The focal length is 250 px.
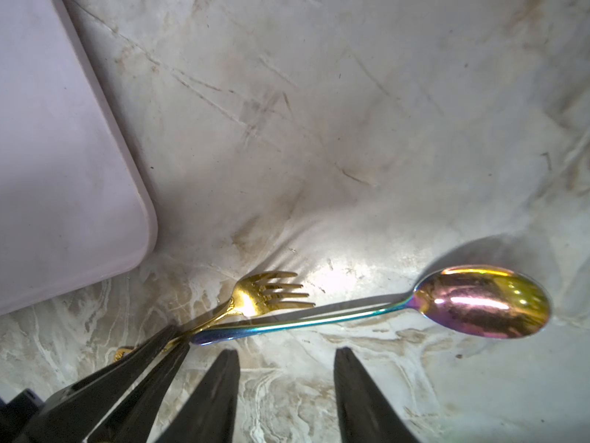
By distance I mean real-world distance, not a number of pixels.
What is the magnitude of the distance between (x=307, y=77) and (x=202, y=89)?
0.06 meters

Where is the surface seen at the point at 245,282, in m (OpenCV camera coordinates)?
(-0.033, 0.038, 0.164)

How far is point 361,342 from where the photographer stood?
16.0cm

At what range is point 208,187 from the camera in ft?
0.50

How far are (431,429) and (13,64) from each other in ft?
1.15

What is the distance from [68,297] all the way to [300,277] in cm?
20.2

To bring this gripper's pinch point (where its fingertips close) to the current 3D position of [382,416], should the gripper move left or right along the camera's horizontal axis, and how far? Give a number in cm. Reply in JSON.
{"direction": "right", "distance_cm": 2.4}

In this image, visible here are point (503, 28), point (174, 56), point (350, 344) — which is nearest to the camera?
point (503, 28)

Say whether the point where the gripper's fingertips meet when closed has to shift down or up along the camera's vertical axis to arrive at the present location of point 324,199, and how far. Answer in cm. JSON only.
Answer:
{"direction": "up", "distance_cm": 6.2}

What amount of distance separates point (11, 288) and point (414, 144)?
13.12 inches

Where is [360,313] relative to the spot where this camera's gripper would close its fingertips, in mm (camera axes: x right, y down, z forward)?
(41, 1, 54)

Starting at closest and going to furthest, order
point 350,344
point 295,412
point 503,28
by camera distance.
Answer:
1. point 503,28
2. point 350,344
3. point 295,412

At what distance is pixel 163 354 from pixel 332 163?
0.18m

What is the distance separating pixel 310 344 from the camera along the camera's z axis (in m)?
0.17

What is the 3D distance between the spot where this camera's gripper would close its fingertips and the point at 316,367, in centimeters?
9.0

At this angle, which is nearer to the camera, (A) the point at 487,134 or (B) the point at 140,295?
(A) the point at 487,134

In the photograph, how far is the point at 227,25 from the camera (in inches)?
5.03

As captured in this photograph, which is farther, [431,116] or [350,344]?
[350,344]

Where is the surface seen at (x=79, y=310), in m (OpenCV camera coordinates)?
(-0.183, 0.070, 0.205)

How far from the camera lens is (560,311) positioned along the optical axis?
0.435ft

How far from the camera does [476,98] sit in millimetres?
116

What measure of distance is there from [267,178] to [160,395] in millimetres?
143

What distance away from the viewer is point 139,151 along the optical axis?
155mm

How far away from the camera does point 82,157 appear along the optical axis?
0.16 meters

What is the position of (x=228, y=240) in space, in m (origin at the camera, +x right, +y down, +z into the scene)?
(-0.043, 0.012, 0.160)

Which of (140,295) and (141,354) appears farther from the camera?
(140,295)

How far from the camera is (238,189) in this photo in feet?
0.49
